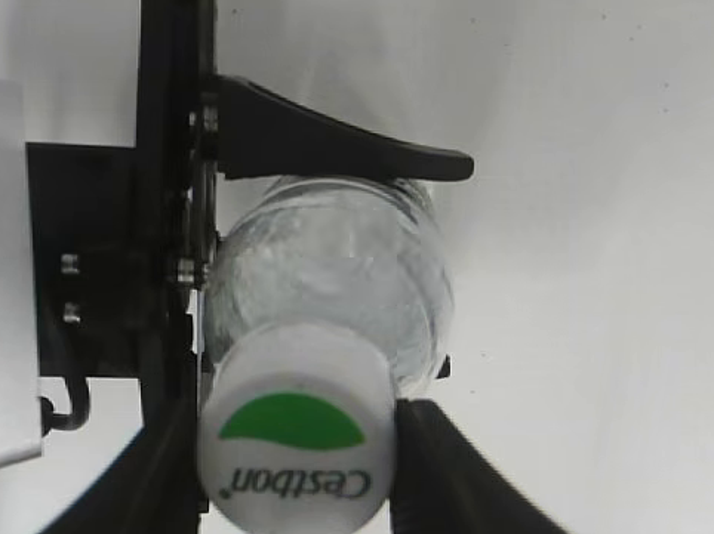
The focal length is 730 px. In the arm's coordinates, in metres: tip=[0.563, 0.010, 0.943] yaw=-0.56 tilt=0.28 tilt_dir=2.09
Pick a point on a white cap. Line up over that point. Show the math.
White cap: pixel (297, 420)
Going straight down, the gripper lands at: (298, 453)
Gap right in the picture ≈ 0.002 m
Gap up in the picture ≈ 0.012 m
Picture right, in the arm's axes = (cos(yaw), sin(yaw)) = (cos(-0.56), sin(-0.56)) = (0.847, -0.531)
Picture up, in the arm's axes = (-sin(yaw), cos(yaw)) = (0.531, 0.847)
Move = gap right * picture right + gap up * picture up = 0.002 * (0.847, -0.531) + 0.012 * (0.531, 0.847) = (0.008, 0.009) m
New position = tip + move = (0.563, 0.010) + (0.008, 0.009) = (0.571, 0.019) m
Distance to move = sqrt(0.008^2 + 0.009^2) = 0.012 m
Lined up to begin with (within 0.02 m)? 0.012 < 0.02, so yes
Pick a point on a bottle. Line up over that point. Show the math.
Bottle: pixel (329, 299)
Going straight down, the gripper lands at: (298, 453)
Gap right in the picture ≈ -0.003 m
Gap up in the picture ≈ 0.015 m
Picture right, in the arm's axes = (cos(yaw), sin(yaw)) = (cos(-0.56), sin(-0.56)) = (0.847, -0.531)
Picture up, in the arm's axes = (-sin(yaw), cos(yaw)) = (0.531, 0.847)
Move = gap right * picture right + gap up * picture up = -0.003 * (0.847, -0.531) + 0.015 * (0.531, 0.847) = (0.005, 0.014) m
New position = tip + move = (0.563, 0.010) + (0.005, 0.014) = (0.568, 0.024) m
Distance to move = sqrt(0.005^2 + 0.014^2) = 0.015 m
Lined up to begin with (within 0.02 m)? 0.015 < 0.02, so yes
